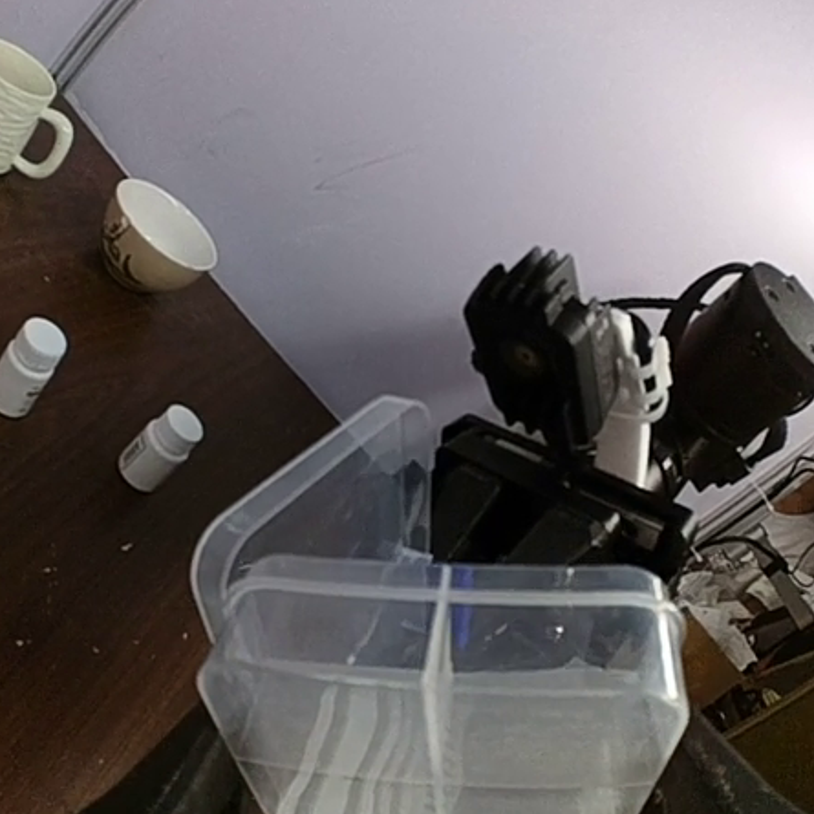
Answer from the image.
Left or right: which way must the jaws travel to line up with the white bottle at (30,357)? Answer in a sentence.
To center on the white bottle at (30,357), the arm must translate left.
How far is it, along the gripper's heading, from the fingertips to the white bottle at (30,357) (centimeters)? Answer in a sentence.
Only counting the approach direction, the white bottle at (30,357) is forward of the fingertip plane by 21.4 cm.
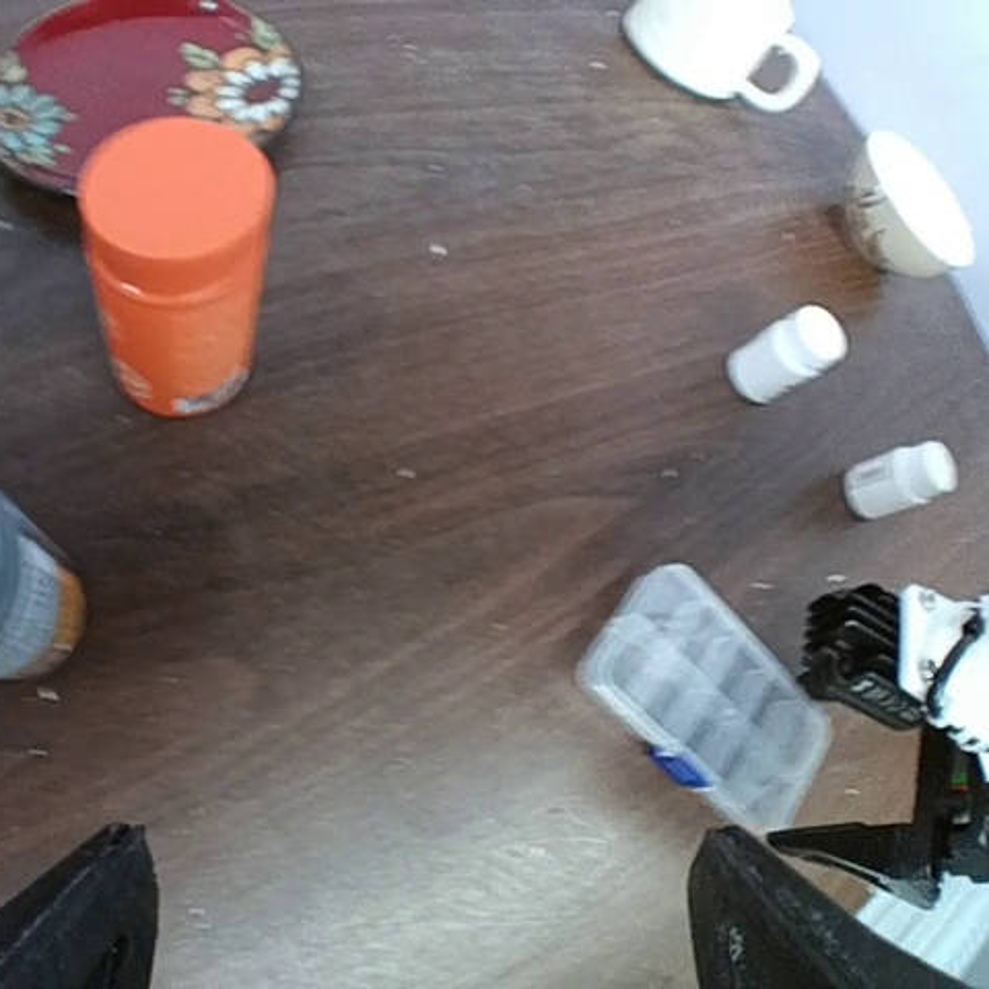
Left or right: which way must the jaws travel to line up with the red floral plate at (99,66)? Answer in a sentence.
To center on the red floral plate at (99,66), the arm must translate left.
How far is it, along the gripper's heading, from the fingertips to the red floral plate at (99,66) (centimeters)? Answer in a sentence.
Only counting the approach direction, the red floral plate at (99,66) is forward of the fingertip plane by 27.8 cm.
